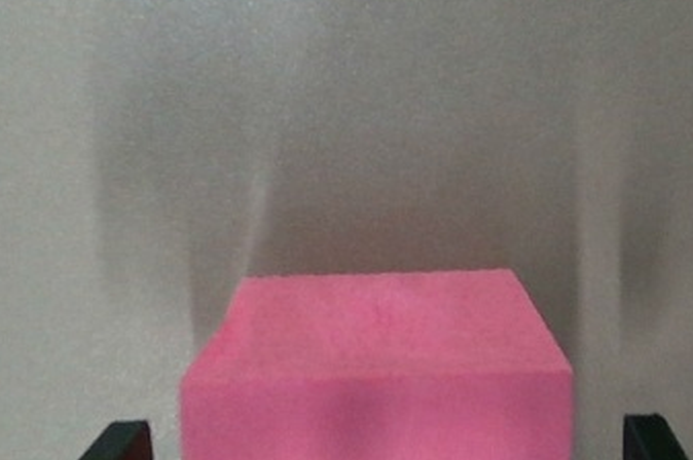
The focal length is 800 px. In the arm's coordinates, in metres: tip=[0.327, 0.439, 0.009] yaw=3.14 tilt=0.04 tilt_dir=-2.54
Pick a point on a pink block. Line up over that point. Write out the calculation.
Pink block: pixel (377, 422)
Spot straight below the gripper: (390, 426)
Error right in the picture ≈ 0.000 m
Error up in the picture ≈ 0.022 m
Picture right, in the arm's axes = (cos(yaw), sin(yaw)) = (cos(3.14), sin(3.14)) = (-1.000, 0.002)
Picture up, in the arm's axes = (-sin(yaw), cos(yaw)) = (-0.002, -1.000)
Move = error right × picture right + error up × picture up = 0.000 × (-1.000, 0.002) + 0.022 × (-0.002, -1.000) = (0.000, -0.022) m
Goal = tip + move = (0.327, 0.439) + (0.000, -0.022) = (0.327, 0.417) m
Distance to move = √(0.000² + (-0.022)²) = 0.022 m
Lined up already (within 0.02 m)? 0.022 ≥ 0.02, so no
